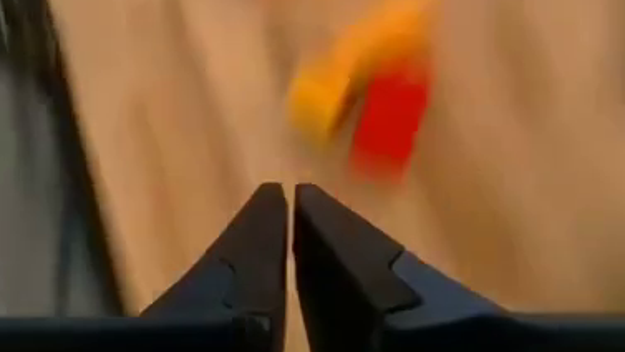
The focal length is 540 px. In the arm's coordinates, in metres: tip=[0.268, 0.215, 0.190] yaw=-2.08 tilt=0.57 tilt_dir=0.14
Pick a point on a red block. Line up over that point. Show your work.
Red block: pixel (395, 95)
Spot straight below the gripper: (388, 176)
Offset right in the picture ≈ 0.005 m
Offset up in the picture ≈ 0.041 m
Picture right, in the arm's axes = (cos(yaw), sin(yaw)) = (cos(-2.08), sin(-2.08)) = (-0.487, -0.873)
Picture up, in the arm's axes = (-sin(yaw), cos(yaw)) = (0.873, -0.487)
Move = offset right × picture right + offset up × picture up = 0.005 × (-0.487, -0.873) + 0.041 × (0.873, -0.487) = (0.033, -0.024) m
Target = tip + move = (0.268, 0.215) + (0.033, -0.024) = (0.301, 0.191) m
Length of the move = √(0.033² + (-0.024)²) = 0.041 m
Lined up already (within 0.02 m)? 0.041 ≥ 0.02, so no
